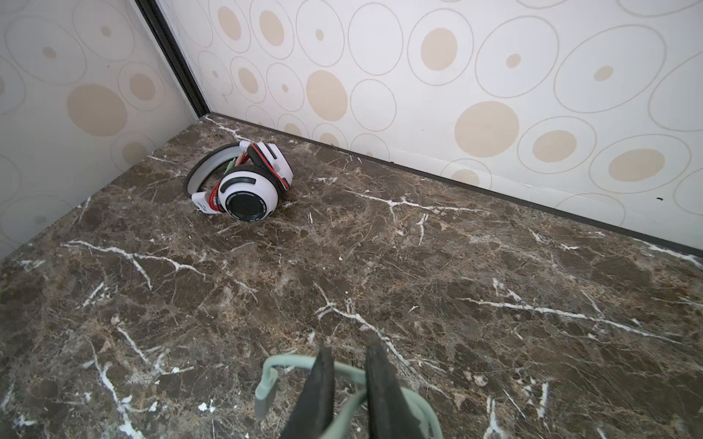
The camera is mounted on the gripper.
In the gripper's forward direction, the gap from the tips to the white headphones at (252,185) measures 0.325 metres.
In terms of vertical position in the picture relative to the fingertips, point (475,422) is further down.
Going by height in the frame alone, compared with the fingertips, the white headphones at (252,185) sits higher.
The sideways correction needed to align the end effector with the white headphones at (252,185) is 0.158 metres to the left.
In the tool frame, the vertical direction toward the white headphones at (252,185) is down.
